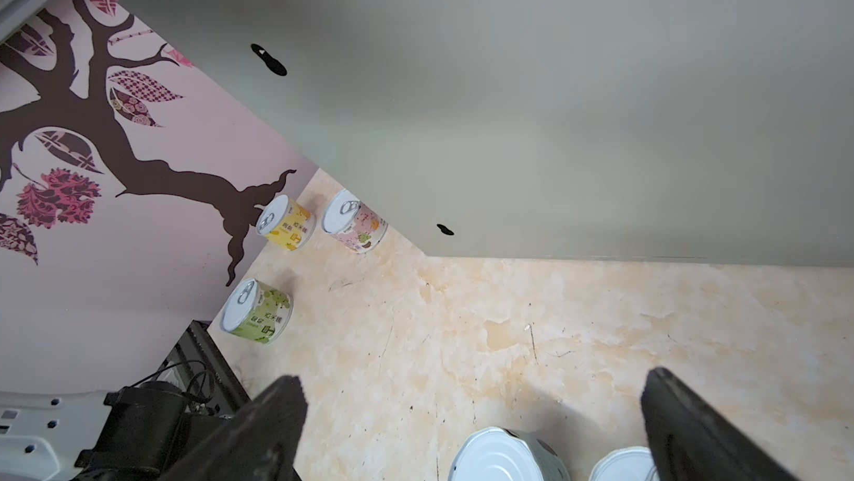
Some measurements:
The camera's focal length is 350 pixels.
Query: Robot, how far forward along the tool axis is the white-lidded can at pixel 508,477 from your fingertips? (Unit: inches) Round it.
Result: 3 inches
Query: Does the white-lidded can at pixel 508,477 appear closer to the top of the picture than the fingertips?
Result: no
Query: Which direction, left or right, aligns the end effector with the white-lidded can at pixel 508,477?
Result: right
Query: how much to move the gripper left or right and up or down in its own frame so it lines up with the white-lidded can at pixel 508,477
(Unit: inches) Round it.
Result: 1 inch to the right; 7 inches down
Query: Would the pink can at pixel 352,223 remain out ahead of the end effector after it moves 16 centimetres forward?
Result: yes
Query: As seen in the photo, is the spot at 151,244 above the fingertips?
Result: yes
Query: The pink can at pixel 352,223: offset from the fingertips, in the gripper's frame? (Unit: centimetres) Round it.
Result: 16 centimetres to the left, 17 centimetres down, 36 centimetres forward
